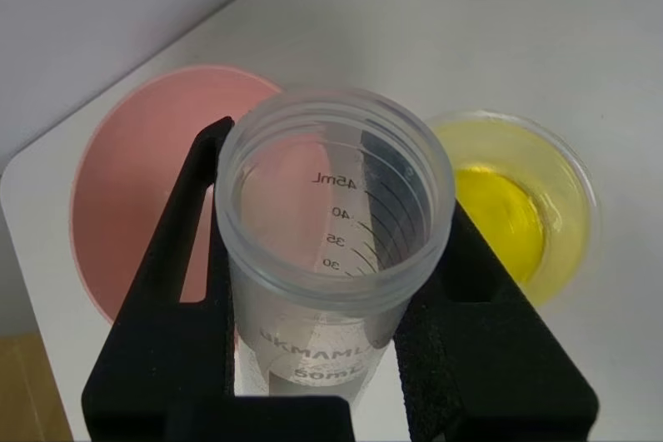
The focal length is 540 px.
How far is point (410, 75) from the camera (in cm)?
32.3
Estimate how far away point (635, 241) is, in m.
0.268
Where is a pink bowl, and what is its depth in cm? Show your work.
Pixel: (144, 136)
Edges: (76, 263), (219, 66)
Apparent span = √((219 − 76)² + (263 − 66)²) = 243 px
Actual span ≈ 13.1 cm
Depth = focal length × actual span ÷ apparent span = 540 × 13.1 ÷ 243 = 29.1 cm
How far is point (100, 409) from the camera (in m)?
0.065
